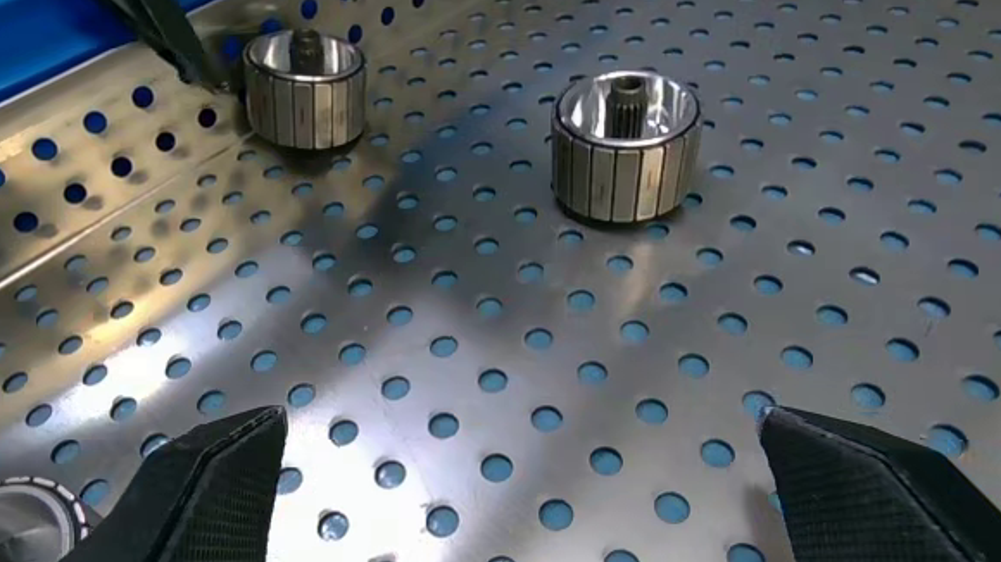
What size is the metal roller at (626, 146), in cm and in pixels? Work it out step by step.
Physical span: about 3.6 cm
Edges: (626, 71), (626, 221)
Span in pixels = 221 - 71 = 150 px
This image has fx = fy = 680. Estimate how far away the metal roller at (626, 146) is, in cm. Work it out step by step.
Depth = focal length * physical span / span in pixels = 680 * 3.6 / 150 = 16.3 cm
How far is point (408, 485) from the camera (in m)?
0.14
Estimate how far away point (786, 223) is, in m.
0.17
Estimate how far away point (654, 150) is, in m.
0.15
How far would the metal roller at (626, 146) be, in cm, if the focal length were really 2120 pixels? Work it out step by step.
Depth = focal length * physical span / span in pixels = 2120 * 3.6 / 150 = 50.9 cm
